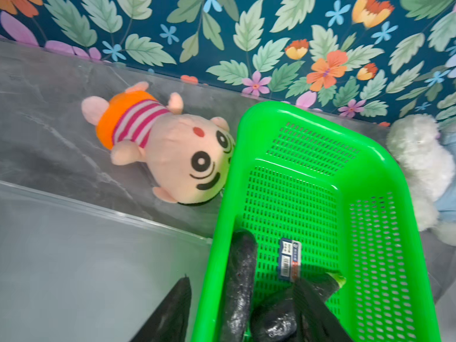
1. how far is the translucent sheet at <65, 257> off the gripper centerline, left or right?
199 mm left
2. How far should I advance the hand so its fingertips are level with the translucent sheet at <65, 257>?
94 mm
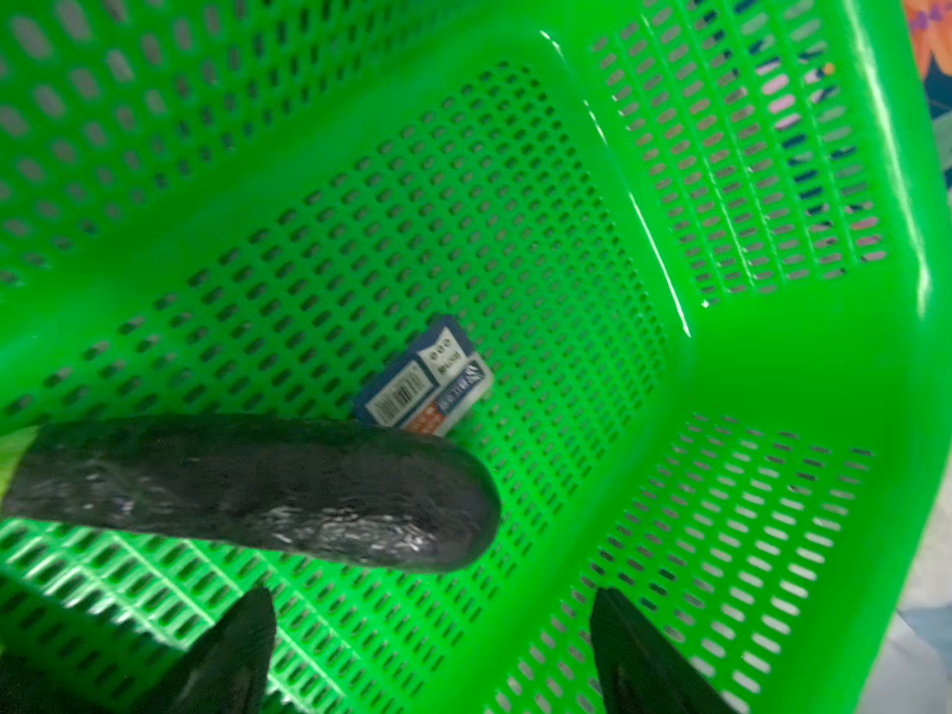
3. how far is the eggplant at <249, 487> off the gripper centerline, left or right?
51 mm left
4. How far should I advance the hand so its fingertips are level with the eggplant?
26 mm
